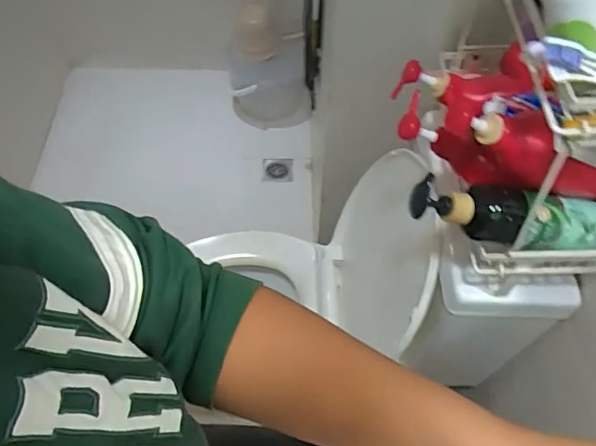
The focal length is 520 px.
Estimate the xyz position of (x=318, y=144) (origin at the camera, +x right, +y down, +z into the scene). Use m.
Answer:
(0.067, -0.262, 1.739)

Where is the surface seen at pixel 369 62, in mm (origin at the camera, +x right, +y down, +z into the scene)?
(178, -399, 1302)

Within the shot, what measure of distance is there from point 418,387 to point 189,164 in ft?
5.754

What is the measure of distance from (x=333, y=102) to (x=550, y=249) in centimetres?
106.1

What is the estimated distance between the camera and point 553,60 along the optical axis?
1.216 feet

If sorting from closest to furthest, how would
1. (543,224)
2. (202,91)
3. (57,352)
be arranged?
(57,352) < (543,224) < (202,91)

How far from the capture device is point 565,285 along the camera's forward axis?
2.140 ft

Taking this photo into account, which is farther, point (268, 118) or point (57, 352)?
point (268, 118)

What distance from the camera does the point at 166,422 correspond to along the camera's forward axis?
0.861ft

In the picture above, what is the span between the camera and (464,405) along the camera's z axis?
0.887 ft

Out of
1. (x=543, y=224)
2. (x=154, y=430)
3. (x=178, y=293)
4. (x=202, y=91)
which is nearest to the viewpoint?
(x=154, y=430)

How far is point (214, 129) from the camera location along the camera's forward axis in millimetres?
1939

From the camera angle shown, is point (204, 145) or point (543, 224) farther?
point (204, 145)

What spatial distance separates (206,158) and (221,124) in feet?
0.454

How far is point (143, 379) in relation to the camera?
25.6cm

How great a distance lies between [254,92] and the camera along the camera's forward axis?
1854mm

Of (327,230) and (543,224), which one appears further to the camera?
(327,230)

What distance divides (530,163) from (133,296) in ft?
1.327

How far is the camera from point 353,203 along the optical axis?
0.982 m

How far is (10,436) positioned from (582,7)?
429 mm

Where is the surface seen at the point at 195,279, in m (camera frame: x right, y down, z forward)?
(-0.060, 0.033, 0.305)

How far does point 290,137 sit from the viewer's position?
1831 millimetres

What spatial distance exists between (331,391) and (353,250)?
29.56 inches
